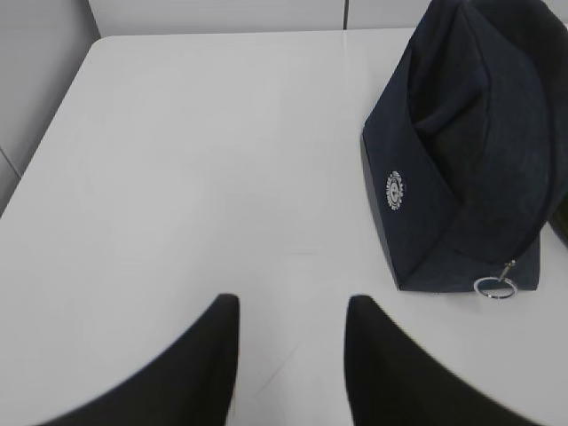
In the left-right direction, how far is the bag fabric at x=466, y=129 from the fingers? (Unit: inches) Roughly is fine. 5 inches right
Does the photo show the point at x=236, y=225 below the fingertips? no
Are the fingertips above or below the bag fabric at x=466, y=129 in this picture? below
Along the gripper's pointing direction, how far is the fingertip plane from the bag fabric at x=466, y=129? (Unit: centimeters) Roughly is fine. 18 centimeters
